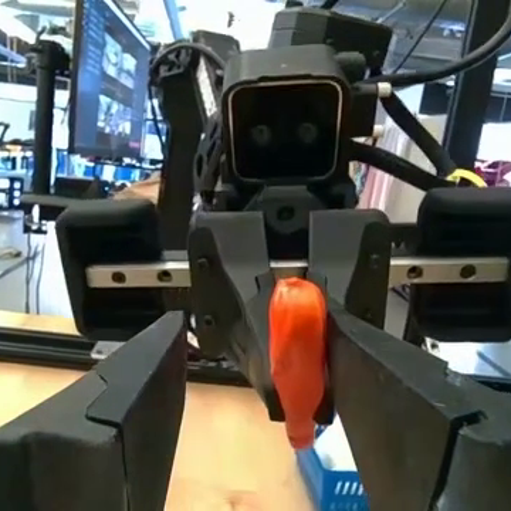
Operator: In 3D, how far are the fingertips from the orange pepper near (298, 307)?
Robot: The distance from the fingertips to the orange pepper near (298, 307) is 1.5 centimeters.
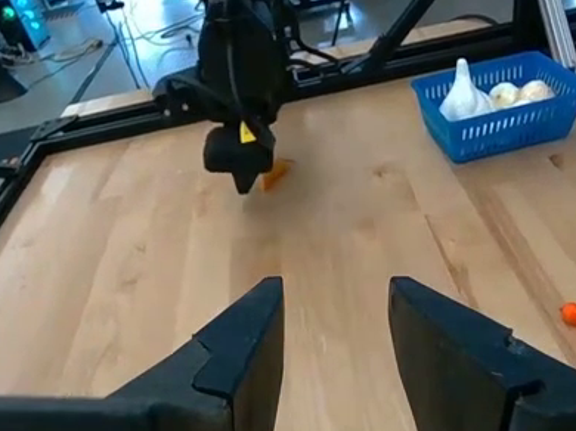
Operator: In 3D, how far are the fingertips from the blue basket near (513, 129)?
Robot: The distance from the fingertips to the blue basket is 43.8 centimeters.
